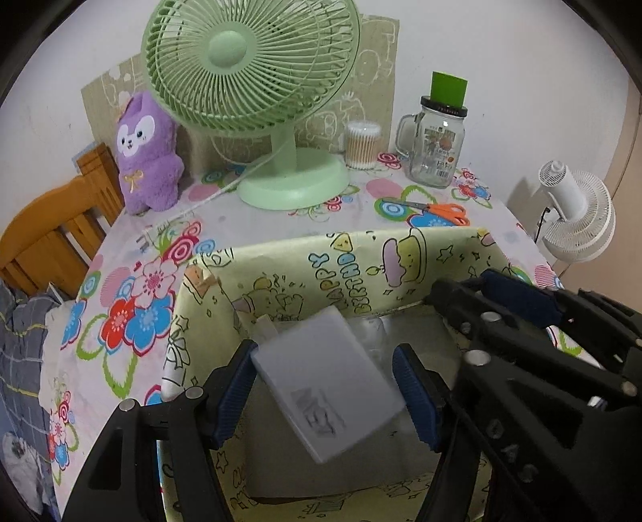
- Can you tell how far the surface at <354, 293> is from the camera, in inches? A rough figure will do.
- 7 in
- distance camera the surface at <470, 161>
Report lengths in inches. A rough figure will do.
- 18 in
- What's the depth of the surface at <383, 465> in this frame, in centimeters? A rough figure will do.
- 13 cm
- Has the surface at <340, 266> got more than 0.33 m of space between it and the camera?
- No
